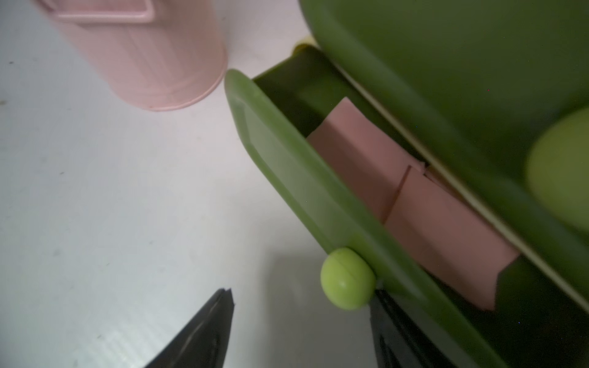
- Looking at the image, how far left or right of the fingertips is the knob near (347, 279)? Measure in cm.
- Something like 1.9 centimeters right.
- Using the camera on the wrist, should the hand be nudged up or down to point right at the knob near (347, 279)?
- Camera frame says up.
